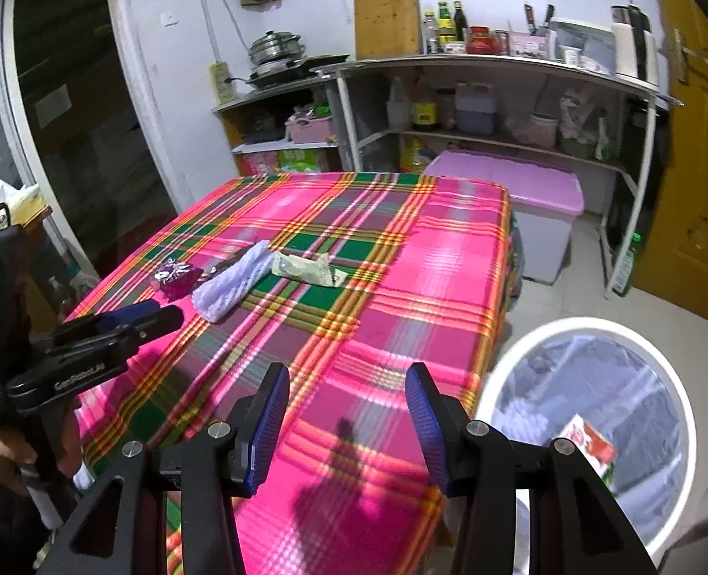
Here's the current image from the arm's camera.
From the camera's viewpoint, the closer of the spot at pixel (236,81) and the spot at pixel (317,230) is the spot at pixel (317,230).
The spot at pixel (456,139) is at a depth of 111 centimetres.
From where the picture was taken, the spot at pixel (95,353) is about 11 centimetres away.
